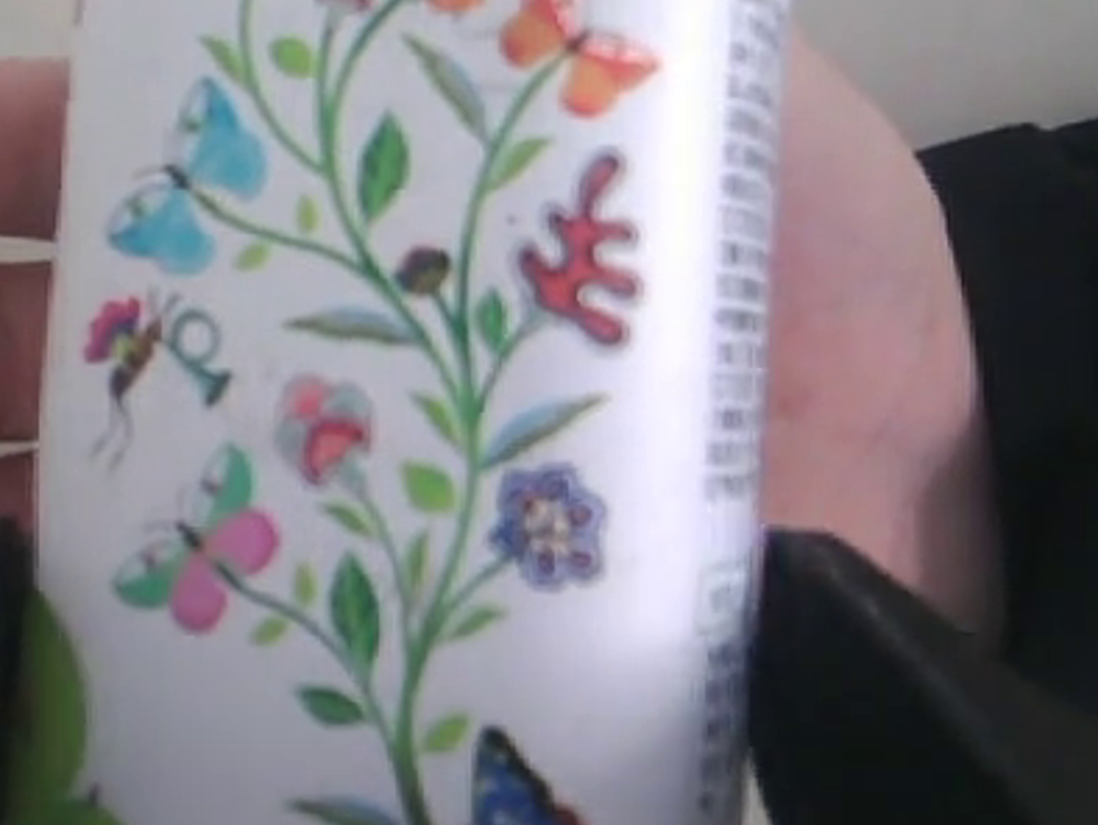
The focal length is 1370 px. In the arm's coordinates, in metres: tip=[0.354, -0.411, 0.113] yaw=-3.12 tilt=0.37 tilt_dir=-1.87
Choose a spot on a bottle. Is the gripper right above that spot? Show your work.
Bottle: at (399, 530)
Going straight down, the gripper lands at: (409, 627)
Gap right in the picture ≈ -0.005 m
Gap up in the picture ≈ 0.014 m
Picture right, in the arm's axes = (cos(yaw), sin(yaw)) = (cos(-3.12), sin(-3.12)) = (-1.000, -0.022)
Picture up, in the arm's axes = (-sin(yaw), cos(yaw)) = (0.022, -1.000)
Move = gap right · picture right + gap up · picture up = -0.005 · (-1.000, -0.022) + 0.014 · (0.022, -1.000) = (0.005, -0.014) m
New position = tip + move = (0.354, -0.411) + (0.005, -0.014) = (0.359, -0.425) m
Distance to move = √(0.005² + (-0.014)²) = 0.015 m
Lined up (within 0.02 m)? 0.015 < 0.02, so yes
